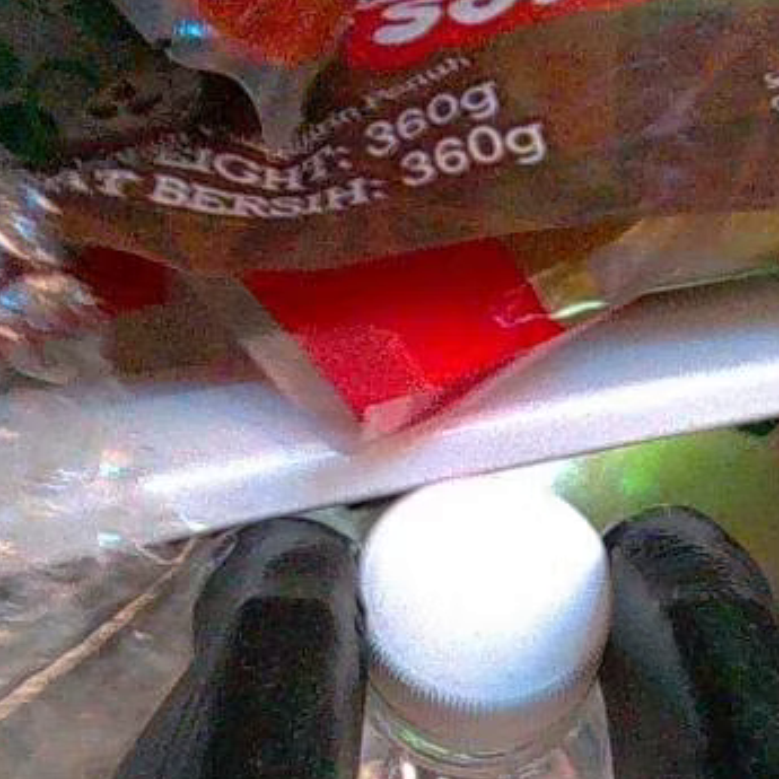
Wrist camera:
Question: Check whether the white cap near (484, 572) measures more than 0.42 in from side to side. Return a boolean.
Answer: true

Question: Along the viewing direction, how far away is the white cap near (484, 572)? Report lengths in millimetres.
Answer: 97 mm

